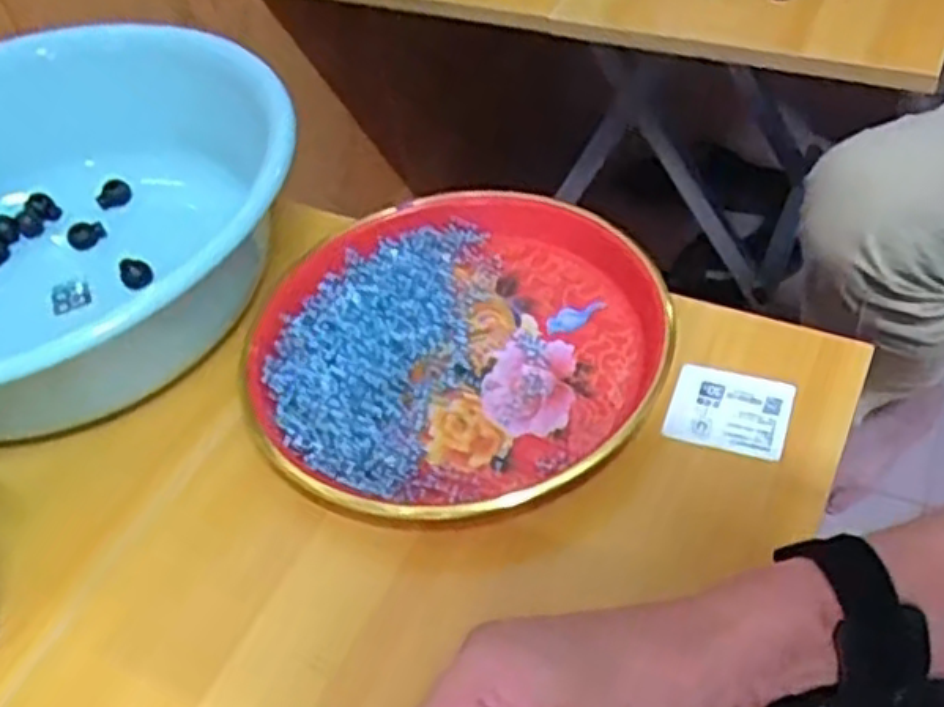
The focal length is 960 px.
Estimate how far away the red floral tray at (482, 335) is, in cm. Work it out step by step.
Edges: (244, 363), (669, 360)
Physical size ≈ 22.5 cm
Size in pixels = √((669 − 244)² + (363 − 360)²) = 425 px
Distance from the camera = focal length × physical size ÷ size in pixels = 960 × 22.5 ÷ 425 = 50.8 cm
